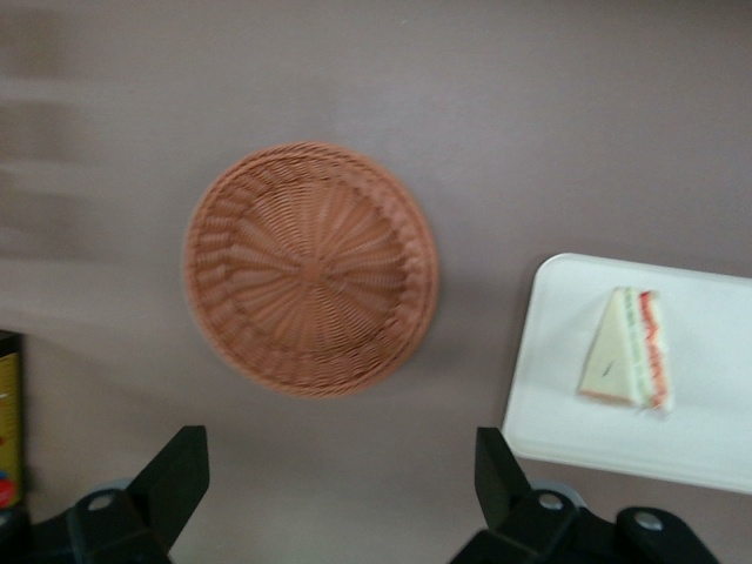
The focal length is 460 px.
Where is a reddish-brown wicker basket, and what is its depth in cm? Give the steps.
Pixel: (311, 268)
Edge pixels: (192, 221), (431, 317)
Apparent size = √((431 - 192)² + (317 - 221)²) = 258 px
Physical size ≈ 29.0 cm
Depth = focal length × physical size / apparent size = 460 × 29.0 / 258 = 51.7 cm
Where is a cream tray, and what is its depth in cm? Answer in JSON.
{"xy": [706, 436], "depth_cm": 56.9}
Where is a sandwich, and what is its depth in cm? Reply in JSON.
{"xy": [629, 350], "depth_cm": 49.1}
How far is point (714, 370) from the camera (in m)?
0.552
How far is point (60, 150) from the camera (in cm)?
56.8
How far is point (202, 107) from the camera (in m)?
0.542
